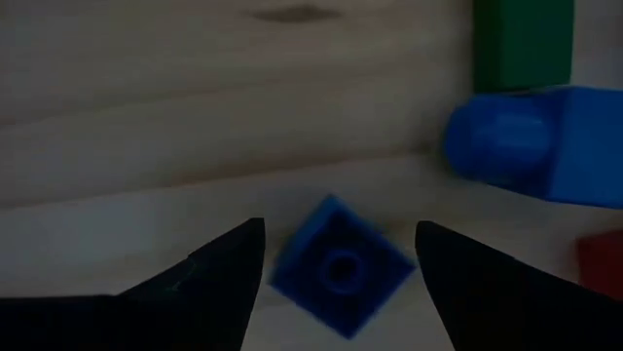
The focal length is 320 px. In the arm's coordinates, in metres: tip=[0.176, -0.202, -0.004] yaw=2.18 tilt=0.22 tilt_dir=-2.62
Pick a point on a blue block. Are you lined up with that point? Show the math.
Blue block: pixel (343, 268)
Spot straight below the gripper: (344, 230)
Offset right in the image: about -0.002 m
Offset up in the image: about -0.007 m
Image right, in the arm's axes = (cos(yaw), sin(yaw)) = (cos(2.18), sin(2.18)) = (-0.572, 0.820)
Image up, in the arm's axes = (-sin(yaw), cos(yaw)) = (-0.820, -0.572)
Move = offset right * image right + offset up * image up = -0.002 * (-0.572, 0.820) + (-0.007) * (-0.820, -0.572) = (0.007, 0.002) m
Goal = tip + move = (0.176, -0.202) + (0.007, 0.002) = (0.183, -0.200) m
Distance to move = sqrt(0.007^2 + 0.002^2) = 0.007 m
Lined up (within 0.02 m)? 0.007 < 0.02, so yes
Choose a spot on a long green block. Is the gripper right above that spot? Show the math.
Long green block: pixel (522, 27)
Spot straight below the gripper: (344, 230)
Offset right in the image: about 0.053 m
Offset up in the image: about 0.065 m
Image right, in the arm's axes = (cos(yaw), sin(yaw)) = (cos(2.18), sin(2.18)) = (-0.572, 0.820)
Image up, in the arm's axes = (-sin(yaw), cos(yaw)) = (-0.820, -0.572)
Move = offset right * image right + offset up * image up = 0.053 * (-0.572, 0.820) + 0.065 * (-0.820, -0.572) = (-0.084, 0.006) m
Goal = tip + move = (0.176, -0.202) + (-0.084, 0.006) = (0.092, -0.196) m
Distance to move = sqrt((-0.084)^2 + 0.006^2) = 0.084 m
Lined up (within 0.02 m)? 0.084 >= 0.02, so no
